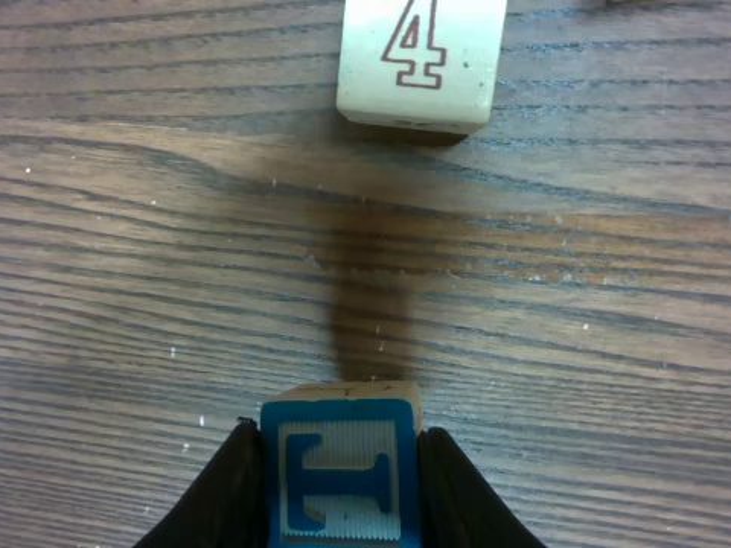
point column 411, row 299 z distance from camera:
13.5 cm
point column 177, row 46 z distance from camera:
12.7 cm
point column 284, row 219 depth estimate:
13.4 cm
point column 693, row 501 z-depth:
14.1 cm
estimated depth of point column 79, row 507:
15.8 cm
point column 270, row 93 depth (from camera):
12.7 cm
